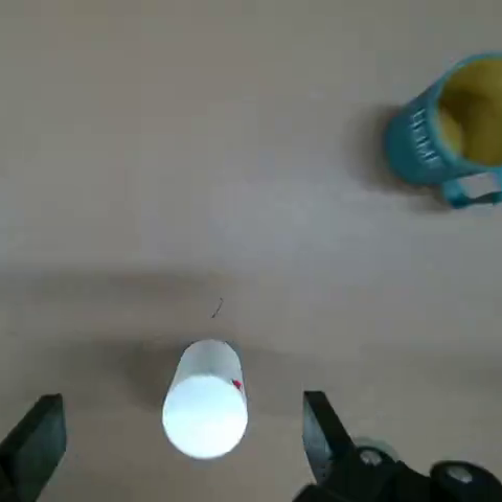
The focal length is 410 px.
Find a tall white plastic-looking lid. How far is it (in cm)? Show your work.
Position in the image: (205, 416)
Opposite edges: (164, 398), (246, 398)
Size in pixels = 246 − 164 = 82 px
Actual size ≈ 5.6 cm
Depth = focal length × actual size ÷ size in pixels = 410 × 5.6 ÷ 82 = 28.0 cm
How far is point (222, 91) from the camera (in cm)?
37.9
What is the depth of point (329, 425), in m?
0.113
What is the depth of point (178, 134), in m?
0.381
